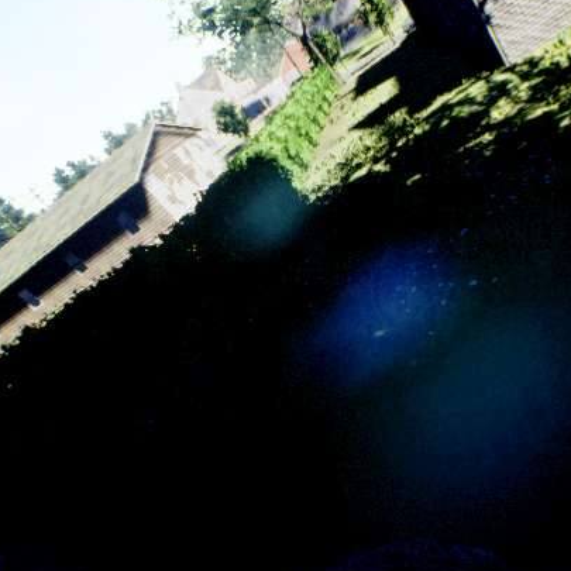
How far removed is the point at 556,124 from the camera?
7708mm

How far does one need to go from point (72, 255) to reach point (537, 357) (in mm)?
33840

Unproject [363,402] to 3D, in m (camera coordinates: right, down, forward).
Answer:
(1.00, 1.46, 5.77)

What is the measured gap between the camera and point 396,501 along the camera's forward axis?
4.40 metres

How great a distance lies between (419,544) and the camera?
2.83 meters

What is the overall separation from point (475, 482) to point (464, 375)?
49.2 inches

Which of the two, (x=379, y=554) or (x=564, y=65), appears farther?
(x=564, y=65)

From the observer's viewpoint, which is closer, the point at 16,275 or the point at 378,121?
the point at 378,121

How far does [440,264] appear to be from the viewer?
22.6 ft

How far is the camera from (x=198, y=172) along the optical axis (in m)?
32.0

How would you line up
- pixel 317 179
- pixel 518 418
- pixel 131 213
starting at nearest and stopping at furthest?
pixel 518 418 < pixel 317 179 < pixel 131 213

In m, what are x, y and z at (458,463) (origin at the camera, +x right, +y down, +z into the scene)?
(1.64, 1.65, 4.23)

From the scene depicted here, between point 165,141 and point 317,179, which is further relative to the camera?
point 165,141

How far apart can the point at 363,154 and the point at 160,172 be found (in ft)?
55.4

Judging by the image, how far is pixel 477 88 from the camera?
11097mm

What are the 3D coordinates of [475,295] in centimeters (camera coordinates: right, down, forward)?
(254, 12, 580)

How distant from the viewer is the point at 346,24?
218 feet

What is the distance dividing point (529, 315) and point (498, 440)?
5.06ft

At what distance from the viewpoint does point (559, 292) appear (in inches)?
188

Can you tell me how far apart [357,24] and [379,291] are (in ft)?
240

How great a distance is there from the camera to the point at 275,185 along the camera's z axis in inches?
463

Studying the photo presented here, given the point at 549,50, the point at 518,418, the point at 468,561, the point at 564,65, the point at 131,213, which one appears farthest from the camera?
the point at 131,213

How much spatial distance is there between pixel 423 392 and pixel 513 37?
11065mm
